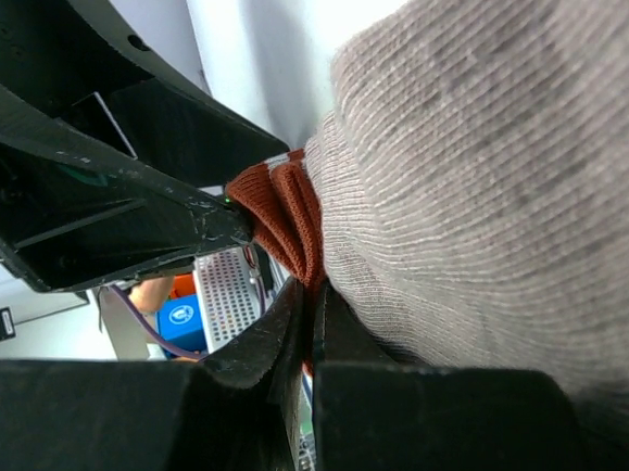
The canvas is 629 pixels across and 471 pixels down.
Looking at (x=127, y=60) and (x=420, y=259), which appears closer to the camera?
(x=420, y=259)

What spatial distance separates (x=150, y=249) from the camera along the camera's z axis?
15.8cm

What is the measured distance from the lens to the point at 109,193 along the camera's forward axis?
145 mm

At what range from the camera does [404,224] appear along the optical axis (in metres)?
0.071

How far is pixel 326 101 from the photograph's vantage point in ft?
0.382

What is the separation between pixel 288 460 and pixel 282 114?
133 millimetres

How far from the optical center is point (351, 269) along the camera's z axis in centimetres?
10.7

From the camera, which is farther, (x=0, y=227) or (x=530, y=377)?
(x=0, y=227)

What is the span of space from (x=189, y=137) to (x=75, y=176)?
5.0 cm

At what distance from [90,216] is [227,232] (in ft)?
0.160

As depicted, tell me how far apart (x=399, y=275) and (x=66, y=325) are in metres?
3.084

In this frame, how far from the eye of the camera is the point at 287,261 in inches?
5.48

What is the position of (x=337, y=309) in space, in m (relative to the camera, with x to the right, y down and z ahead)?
(0.006, 0.019, 0.108)

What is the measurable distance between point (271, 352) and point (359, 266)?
3.3 centimetres

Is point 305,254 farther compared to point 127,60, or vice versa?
point 127,60

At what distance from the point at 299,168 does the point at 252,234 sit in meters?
0.029

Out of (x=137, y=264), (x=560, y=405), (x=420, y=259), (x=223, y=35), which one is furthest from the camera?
(x=223, y=35)

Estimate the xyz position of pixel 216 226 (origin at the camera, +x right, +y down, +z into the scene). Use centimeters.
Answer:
(-3.2, -0.3, 14.2)

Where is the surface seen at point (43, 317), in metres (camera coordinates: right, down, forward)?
(-1.679, 0.509, 2.690)

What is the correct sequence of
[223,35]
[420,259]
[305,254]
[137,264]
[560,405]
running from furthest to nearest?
1. [223,35]
2. [137,264]
3. [305,254]
4. [420,259]
5. [560,405]

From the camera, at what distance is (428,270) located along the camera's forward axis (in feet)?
0.236

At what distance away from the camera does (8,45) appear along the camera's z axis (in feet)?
0.507

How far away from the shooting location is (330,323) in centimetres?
9.8
